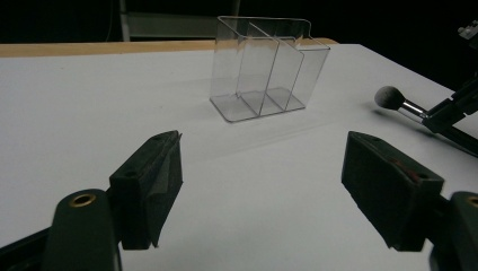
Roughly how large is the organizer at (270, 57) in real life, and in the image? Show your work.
True size ≈ 13.1 cm
Edges: (213, 68), (319, 72)
Size in the image = √((319 − 213)² + (72 − 68)²) = 106 px
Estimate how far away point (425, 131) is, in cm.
36.2
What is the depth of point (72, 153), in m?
0.21
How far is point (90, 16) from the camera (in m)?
1.41
